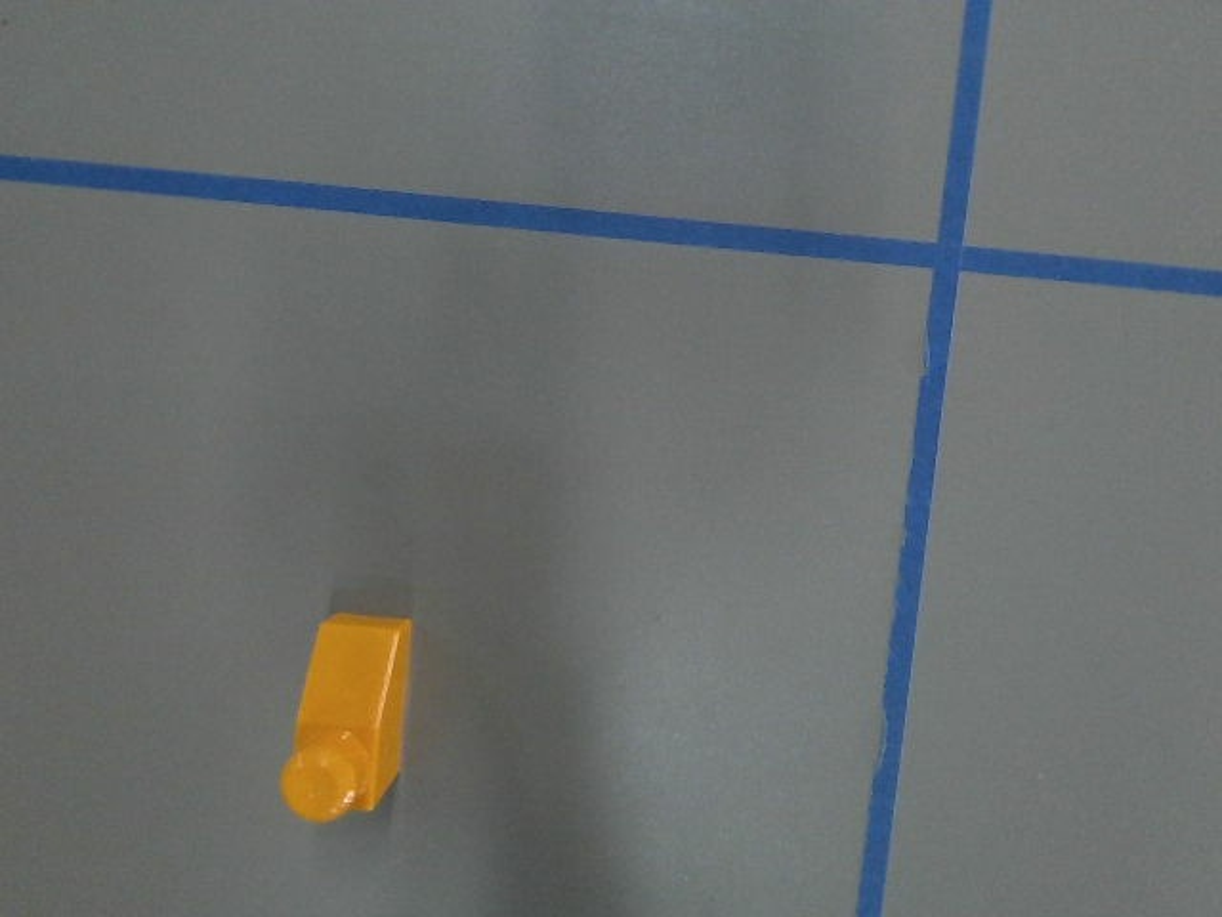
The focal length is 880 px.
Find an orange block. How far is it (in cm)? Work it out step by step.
Location: (340, 768)
Edge pixels: (335, 817), (358, 616)
Span in the image = √((358 − 335)² + (817 − 616)²) = 202 px
Physical span ≈ 7.3 cm
Distance = focal length × physical span / span in the image = 880 × 7.3 / 202 = 31.8 cm
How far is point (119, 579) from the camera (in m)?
0.357
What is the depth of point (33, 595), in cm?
35.8
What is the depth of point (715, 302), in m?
0.349
